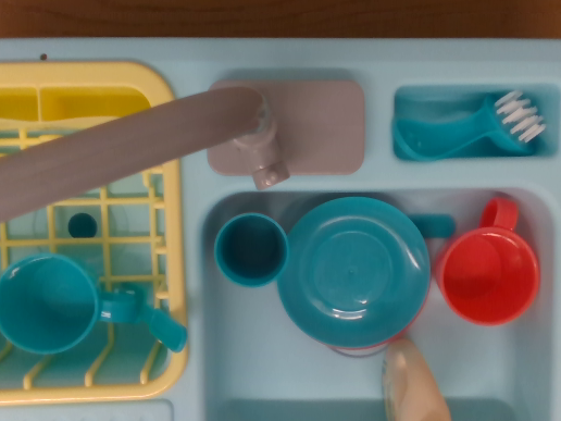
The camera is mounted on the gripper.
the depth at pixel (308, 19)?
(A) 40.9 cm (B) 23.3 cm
A
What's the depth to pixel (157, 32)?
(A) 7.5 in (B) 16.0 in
B
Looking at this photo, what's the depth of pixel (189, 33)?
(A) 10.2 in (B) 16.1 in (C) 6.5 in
B
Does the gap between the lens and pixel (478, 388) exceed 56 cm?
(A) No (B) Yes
A
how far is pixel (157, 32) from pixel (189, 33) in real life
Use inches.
0.8 in
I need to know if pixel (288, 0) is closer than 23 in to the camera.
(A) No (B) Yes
B
